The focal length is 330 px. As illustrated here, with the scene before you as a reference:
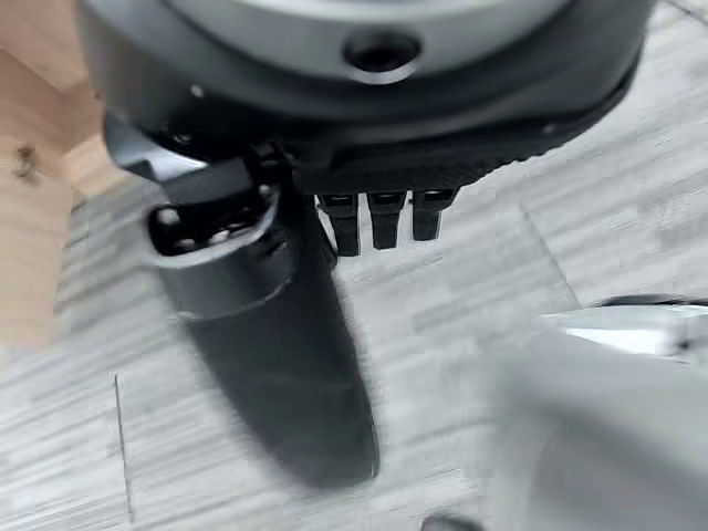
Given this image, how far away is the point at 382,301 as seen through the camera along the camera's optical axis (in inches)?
26.20

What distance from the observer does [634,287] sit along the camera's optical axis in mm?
564

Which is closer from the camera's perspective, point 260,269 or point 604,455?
point 260,269

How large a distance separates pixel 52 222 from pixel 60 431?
0.54m

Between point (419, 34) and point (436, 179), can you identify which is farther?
point (436, 179)

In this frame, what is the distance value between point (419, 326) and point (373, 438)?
1.779ft

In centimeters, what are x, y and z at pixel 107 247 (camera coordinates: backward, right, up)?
(-90.3, -65.6, 7.7)

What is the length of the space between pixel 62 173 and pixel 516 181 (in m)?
1.16

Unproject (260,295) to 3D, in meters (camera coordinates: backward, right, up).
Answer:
(-0.068, -0.019, -0.004)

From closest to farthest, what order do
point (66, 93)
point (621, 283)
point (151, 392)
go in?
point (621, 283) < point (151, 392) < point (66, 93)

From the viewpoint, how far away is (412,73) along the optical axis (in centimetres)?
4.7

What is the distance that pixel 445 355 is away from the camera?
0.61 m

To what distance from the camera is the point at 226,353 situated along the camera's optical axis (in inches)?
2.94

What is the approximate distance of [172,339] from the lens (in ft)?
2.54

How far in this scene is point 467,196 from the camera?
2.237 feet

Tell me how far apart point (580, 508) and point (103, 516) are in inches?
35.74

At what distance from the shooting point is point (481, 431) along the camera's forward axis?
0.56 meters

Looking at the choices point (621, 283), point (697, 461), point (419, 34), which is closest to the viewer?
point (419, 34)

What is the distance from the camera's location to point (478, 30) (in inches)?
1.70

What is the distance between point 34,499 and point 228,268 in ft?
3.69

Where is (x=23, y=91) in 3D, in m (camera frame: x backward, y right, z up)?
(-0.872, -0.869, 0.489)

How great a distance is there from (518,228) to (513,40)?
0.67m
